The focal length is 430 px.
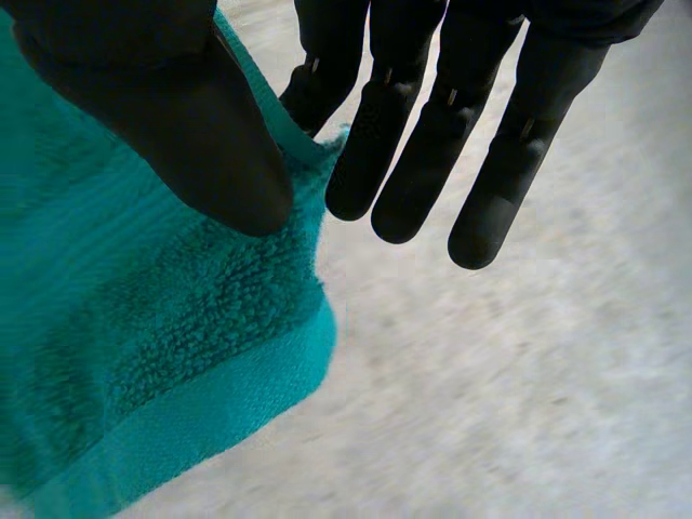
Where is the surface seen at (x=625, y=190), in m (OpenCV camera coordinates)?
(0.534, -0.123, 0.797)

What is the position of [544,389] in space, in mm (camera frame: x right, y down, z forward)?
(301, 199, 631)

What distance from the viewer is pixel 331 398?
1.694ft

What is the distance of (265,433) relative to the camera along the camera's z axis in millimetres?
483

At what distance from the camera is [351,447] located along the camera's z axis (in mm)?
512

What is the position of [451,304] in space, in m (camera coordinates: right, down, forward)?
(0.155, 0.069, 0.606)

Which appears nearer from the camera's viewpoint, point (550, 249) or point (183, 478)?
point (183, 478)

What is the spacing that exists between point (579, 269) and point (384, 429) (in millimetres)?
433

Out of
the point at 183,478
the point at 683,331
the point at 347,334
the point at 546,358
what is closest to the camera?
the point at 183,478

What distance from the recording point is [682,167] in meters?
0.877

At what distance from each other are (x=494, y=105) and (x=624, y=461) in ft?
2.008

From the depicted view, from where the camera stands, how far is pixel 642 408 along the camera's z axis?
0.691m

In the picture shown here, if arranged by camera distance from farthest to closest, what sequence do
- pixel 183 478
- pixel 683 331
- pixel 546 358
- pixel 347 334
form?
pixel 683 331
pixel 546 358
pixel 347 334
pixel 183 478

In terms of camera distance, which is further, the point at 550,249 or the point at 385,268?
the point at 550,249

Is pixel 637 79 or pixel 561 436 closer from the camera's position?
pixel 561 436

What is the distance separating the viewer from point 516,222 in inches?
26.99

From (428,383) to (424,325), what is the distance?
76 millimetres

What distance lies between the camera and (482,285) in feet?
2.078

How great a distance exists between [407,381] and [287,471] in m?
0.184

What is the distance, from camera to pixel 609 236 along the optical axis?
754mm

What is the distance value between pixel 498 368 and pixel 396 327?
0.568 feet

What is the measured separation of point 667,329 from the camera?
2.473 ft

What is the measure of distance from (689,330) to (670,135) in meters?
0.409
